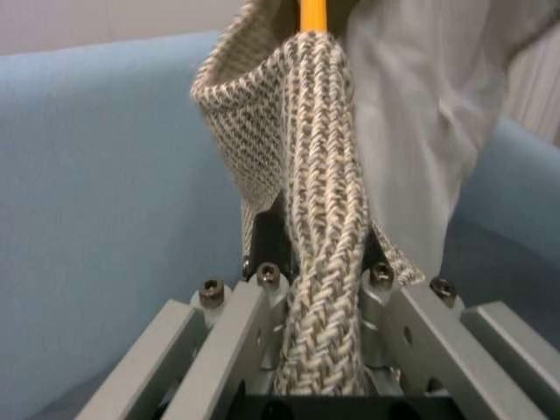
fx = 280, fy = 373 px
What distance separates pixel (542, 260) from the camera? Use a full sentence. The camera sees pixel (542, 260) at a depth of 55.1 cm.
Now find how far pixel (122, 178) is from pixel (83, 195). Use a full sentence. Between pixel (83, 195) and pixel (122, 178), the distance is 5.7 cm.
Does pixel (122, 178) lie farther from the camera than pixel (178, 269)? no
